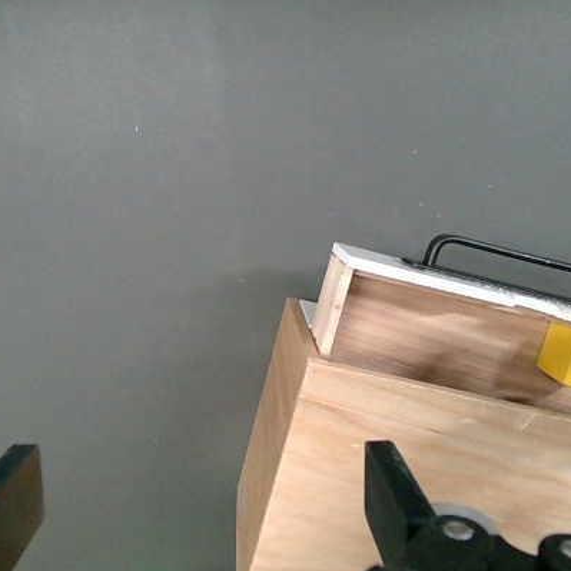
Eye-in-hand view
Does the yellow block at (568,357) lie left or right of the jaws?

right

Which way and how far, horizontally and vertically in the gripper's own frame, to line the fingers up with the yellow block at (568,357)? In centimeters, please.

right: 29.3 cm / down: 4.1 cm

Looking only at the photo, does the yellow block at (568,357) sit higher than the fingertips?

yes

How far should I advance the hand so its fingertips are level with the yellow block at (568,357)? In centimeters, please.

around 30.9 cm

